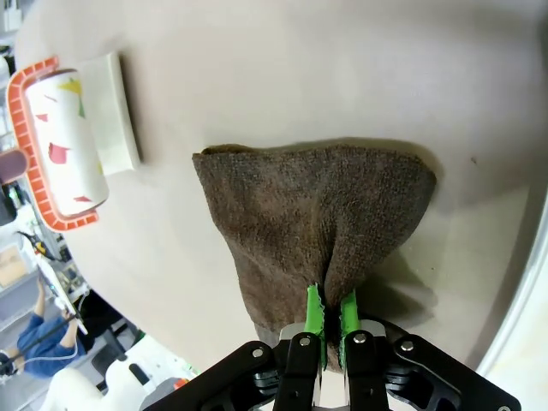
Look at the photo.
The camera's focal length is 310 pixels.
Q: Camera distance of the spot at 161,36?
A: I'd estimate 185mm.
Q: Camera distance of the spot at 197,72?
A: I'd estimate 182mm.
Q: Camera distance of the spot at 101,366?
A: I'd estimate 2451mm.
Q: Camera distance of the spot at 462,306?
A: I'd estimate 145mm.
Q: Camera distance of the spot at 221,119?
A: I'd estimate 188mm.
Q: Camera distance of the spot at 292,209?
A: I'd estimate 165mm.
